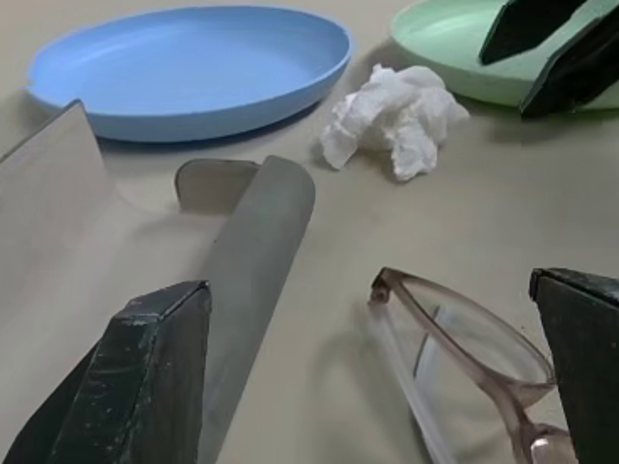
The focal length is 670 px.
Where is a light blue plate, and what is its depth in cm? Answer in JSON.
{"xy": [183, 53], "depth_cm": 42.9}
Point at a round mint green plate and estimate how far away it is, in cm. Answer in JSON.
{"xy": [442, 31], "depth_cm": 45.3}
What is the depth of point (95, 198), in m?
0.265
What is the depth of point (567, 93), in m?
0.308
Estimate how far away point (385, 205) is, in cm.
27.6
